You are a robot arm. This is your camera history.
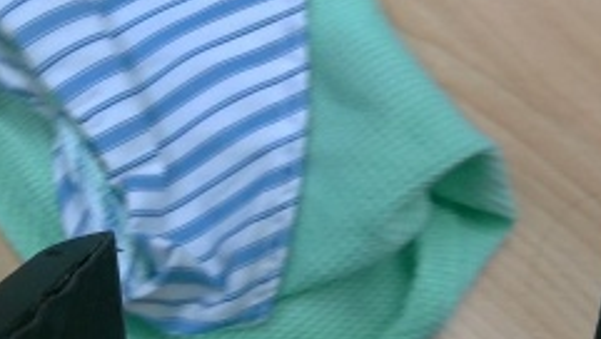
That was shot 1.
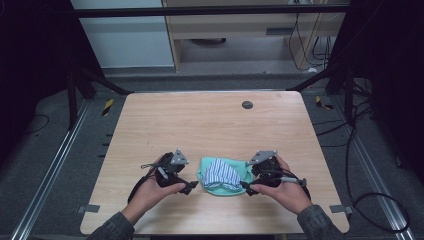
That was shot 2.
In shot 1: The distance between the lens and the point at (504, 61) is 191 mm.
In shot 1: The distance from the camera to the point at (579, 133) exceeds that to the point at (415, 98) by 39 mm.
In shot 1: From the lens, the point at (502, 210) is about 157 mm away.
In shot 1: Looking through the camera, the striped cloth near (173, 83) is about 146 mm away.
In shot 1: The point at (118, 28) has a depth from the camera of 149 mm.
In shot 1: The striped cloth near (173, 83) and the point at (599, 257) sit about 135 mm from each other.
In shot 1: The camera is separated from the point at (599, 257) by 161 mm.
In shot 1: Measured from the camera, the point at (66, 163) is 141 mm away.
